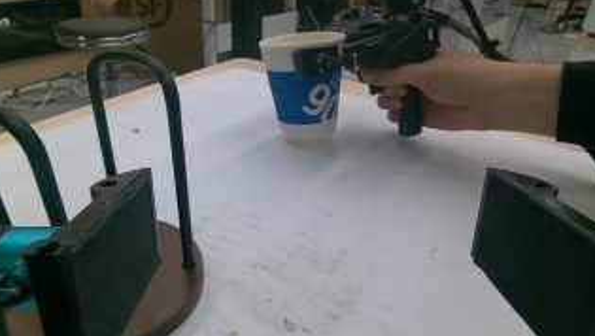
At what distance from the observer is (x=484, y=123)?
382mm

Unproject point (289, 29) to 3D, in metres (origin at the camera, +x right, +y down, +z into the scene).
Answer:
(-0.053, -0.899, 2.703)

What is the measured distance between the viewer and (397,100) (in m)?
0.401

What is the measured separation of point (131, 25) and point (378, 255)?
1.472 m

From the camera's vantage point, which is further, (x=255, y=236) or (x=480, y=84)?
(x=480, y=84)

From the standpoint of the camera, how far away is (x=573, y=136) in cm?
35.1

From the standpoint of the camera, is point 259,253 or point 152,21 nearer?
point 259,253

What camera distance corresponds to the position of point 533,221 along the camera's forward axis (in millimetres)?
84

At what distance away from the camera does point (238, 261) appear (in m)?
0.267

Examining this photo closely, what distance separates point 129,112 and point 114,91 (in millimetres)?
1302

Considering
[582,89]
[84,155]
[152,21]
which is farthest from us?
[152,21]

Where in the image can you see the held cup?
(305, 82)

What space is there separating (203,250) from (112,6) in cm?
250.4

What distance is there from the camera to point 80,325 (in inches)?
2.58

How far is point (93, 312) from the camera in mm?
69

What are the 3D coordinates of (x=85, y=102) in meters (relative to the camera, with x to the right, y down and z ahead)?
(-1.156, -0.355, 2.199)

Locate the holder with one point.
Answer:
[153,280]

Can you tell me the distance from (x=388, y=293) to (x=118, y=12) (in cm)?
257.4

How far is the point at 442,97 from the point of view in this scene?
1.226 ft
